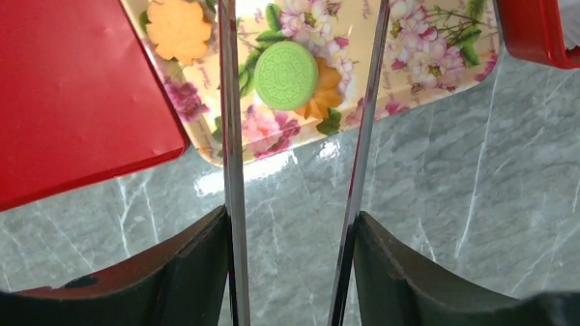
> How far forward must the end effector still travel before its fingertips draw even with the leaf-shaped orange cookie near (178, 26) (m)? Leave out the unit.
0.142
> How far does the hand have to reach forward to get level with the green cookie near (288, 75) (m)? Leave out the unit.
0.120
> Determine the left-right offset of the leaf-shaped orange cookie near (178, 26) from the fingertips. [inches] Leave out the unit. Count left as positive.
+3.1
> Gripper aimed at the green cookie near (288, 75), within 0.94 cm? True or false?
False.
